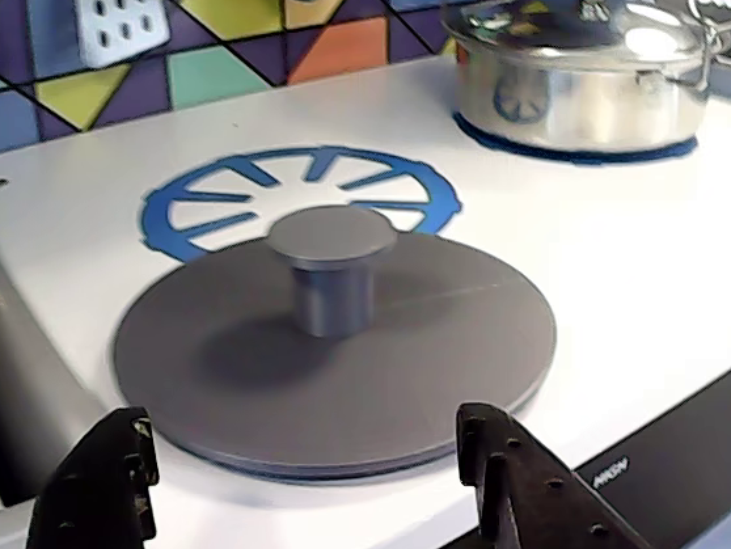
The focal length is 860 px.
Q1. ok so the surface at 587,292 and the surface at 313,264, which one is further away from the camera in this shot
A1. The surface at 587,292

